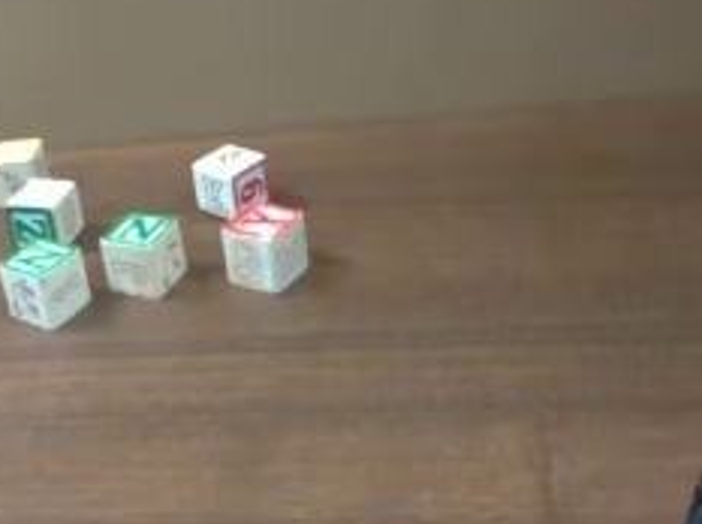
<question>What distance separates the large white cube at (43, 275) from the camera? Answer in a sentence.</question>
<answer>The estimated depth of the large white cube at (43, 275) from the camera is 45.7 centimeters.</answer>
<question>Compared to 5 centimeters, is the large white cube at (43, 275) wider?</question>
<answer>nope</answer>
